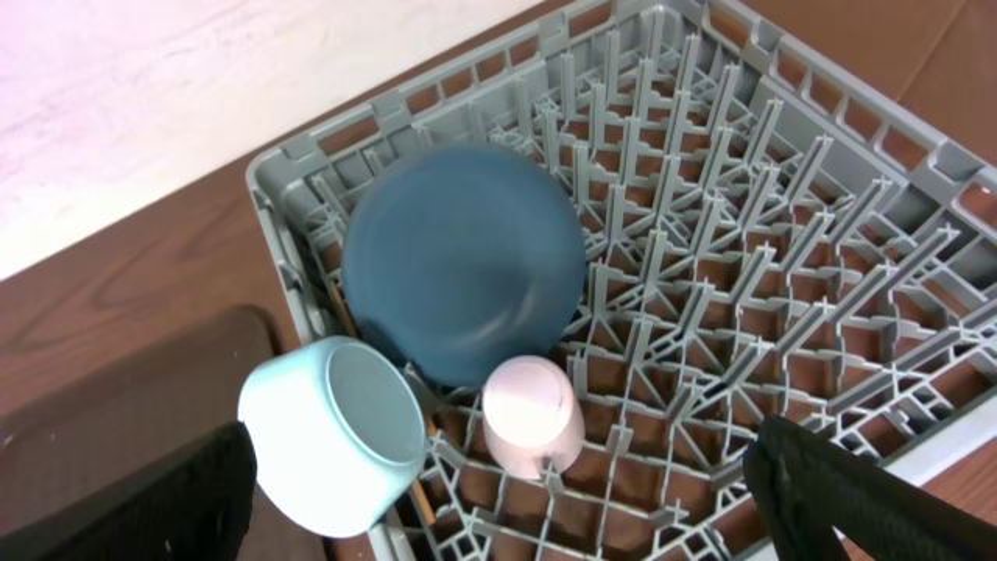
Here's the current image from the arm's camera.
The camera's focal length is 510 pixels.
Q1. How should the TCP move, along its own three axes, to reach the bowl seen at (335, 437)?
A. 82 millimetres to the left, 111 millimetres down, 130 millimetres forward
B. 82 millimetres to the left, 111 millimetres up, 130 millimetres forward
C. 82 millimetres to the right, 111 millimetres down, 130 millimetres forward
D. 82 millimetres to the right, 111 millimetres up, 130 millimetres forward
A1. A. 82 millimetres to the left, 111 millimetres down, 130 millimetres forward

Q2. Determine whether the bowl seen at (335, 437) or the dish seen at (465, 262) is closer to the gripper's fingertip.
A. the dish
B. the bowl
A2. B. the bowl

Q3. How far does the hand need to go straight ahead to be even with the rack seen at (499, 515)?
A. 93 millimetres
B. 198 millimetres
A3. B. 198 millimetres

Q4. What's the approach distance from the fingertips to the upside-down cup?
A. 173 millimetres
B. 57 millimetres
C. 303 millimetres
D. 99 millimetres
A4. A. 173 millimetres

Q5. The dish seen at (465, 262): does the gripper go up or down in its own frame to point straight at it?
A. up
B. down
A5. B. down

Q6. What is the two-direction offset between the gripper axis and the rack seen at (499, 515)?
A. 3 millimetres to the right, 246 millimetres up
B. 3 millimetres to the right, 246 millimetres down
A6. B. 3 millimetres to the right, 246 millimetres down

